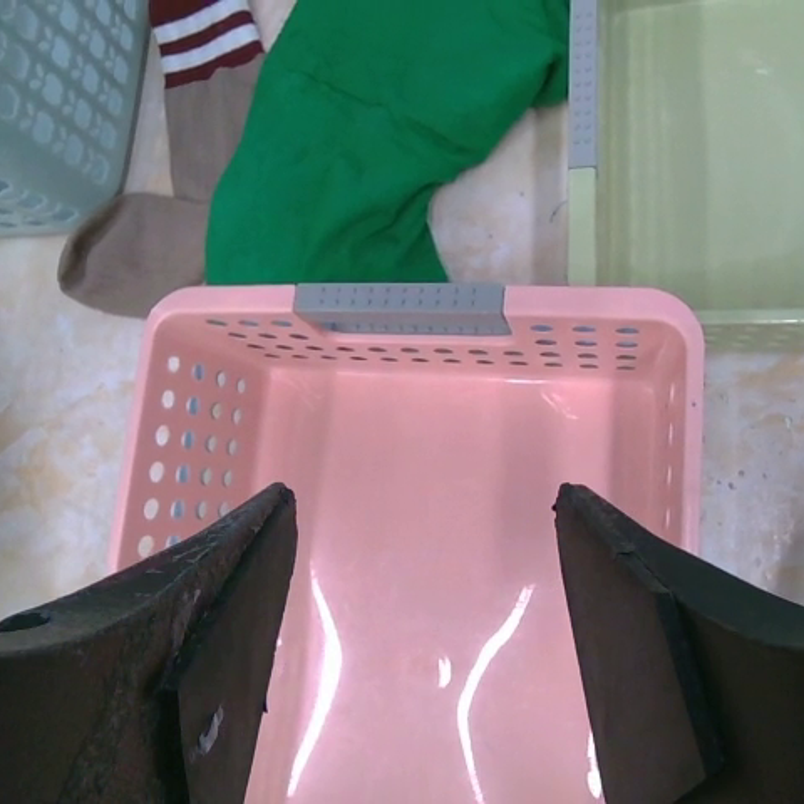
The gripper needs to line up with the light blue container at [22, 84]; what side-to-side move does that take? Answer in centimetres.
21.4cm to the left

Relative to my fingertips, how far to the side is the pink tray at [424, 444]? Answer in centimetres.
0.6cm to the left

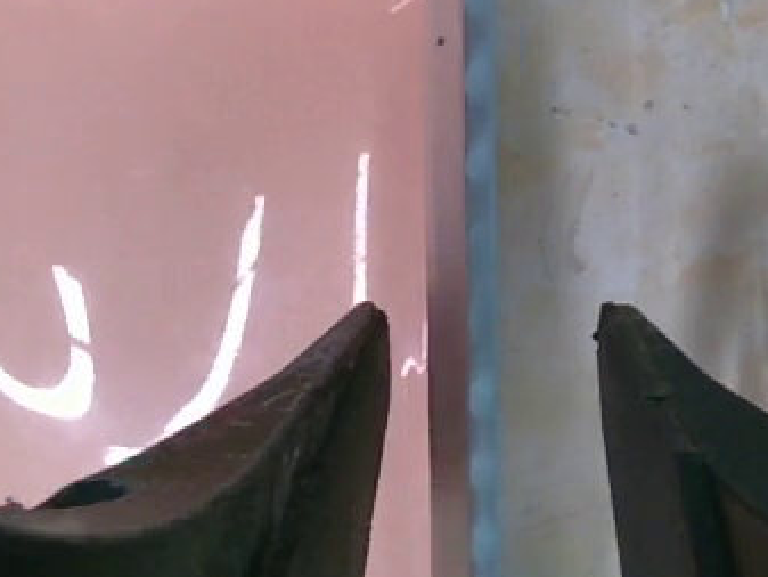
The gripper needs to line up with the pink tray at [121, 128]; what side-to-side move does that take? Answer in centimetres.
9.5cm to the left

